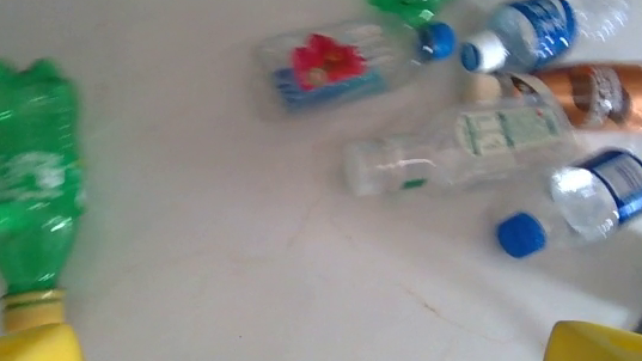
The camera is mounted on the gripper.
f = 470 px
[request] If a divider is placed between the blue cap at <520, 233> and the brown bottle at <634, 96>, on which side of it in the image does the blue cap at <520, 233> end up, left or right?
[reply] left
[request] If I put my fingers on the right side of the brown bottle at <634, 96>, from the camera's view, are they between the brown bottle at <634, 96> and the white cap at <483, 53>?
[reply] no
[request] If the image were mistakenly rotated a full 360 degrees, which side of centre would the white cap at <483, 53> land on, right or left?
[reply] right
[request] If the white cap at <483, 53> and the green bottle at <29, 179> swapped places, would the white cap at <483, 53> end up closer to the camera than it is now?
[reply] yes
